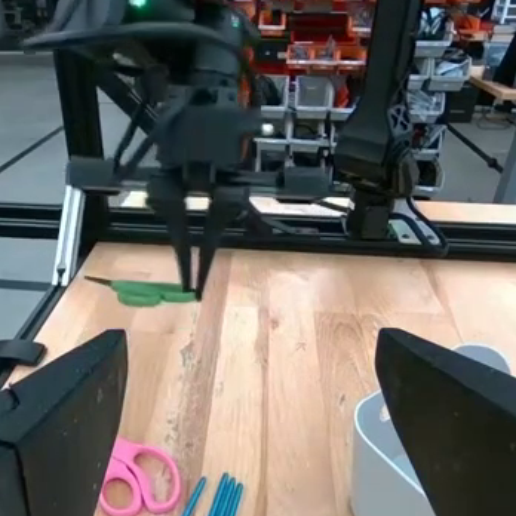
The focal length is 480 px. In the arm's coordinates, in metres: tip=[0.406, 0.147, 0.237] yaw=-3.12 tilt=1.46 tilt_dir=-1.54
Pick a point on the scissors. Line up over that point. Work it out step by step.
Scissors: at (123, 470)
Going straight down, the gripper lands: below the picture
Error right in the picture ~ -0.079 m
Error up in the picture ~ 0.150 m
Picture right, in the arm's axes = (cos(yaw), sin(yaw)) = (cos(-3.12), sin(-3.12)) = (-1.000, -0.022)
Picture up, in the arm's axes = (-sin(yaw), cos(yaw)) = (0.022, -1.000)
Move = error right * picture right + error up * picture up = -0.079 * (-1.000, -0.022) + 0.150 * (0.022, -1.000) = (0.082, -0.148) m
Target = tip + move = (0.406, 0.147) + (0.082, -0.148) = (0.488, -0.001) m
Distance to move = sqrt(0.082**2 + (-0.148)**2) = 0.169 m
Lined up already (within 0.02 m)? 0.169 >= 0.02, so no
